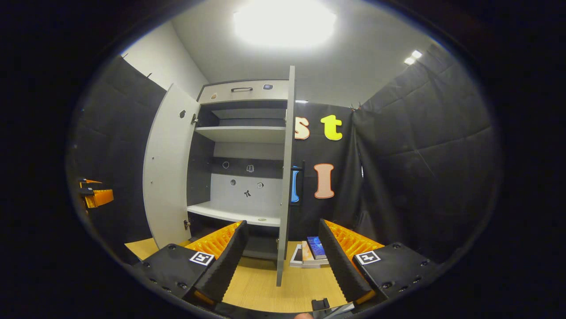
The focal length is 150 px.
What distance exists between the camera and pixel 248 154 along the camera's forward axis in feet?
2.716

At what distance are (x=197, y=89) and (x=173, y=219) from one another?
6.495 feet

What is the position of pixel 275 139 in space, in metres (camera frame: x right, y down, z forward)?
(-0.044, -0.134, 0.723)

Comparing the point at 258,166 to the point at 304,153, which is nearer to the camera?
the point at 258,166

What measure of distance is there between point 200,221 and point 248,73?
6.312ft

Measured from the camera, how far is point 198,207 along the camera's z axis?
599 mm

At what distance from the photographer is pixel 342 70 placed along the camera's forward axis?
1.247m

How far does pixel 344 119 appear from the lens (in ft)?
3.851

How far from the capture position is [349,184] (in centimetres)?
103.5

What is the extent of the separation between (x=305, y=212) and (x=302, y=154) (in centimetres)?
51.5

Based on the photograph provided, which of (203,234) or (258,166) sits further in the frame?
(258,166)

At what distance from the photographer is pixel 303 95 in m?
1.459

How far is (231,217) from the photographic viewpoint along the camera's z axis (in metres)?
0.556

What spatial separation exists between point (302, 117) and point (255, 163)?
68.1cm

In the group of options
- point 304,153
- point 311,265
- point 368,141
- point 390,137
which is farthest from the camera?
point 304,153

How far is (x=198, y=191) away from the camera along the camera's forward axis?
66.3 cm

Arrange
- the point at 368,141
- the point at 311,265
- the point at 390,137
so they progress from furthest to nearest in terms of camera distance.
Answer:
the point at 368,141
the point at 390,137
the point at 311,265

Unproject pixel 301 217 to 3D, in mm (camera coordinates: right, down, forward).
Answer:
(136, 482, 1026)

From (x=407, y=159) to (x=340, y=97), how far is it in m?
1.311

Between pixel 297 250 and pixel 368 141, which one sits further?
pixel 368 141

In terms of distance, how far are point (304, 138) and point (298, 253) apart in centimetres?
95.2

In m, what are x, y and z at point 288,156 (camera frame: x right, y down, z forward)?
(0.008, -0.016, 0.301)

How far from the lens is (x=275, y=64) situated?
131.5 cm
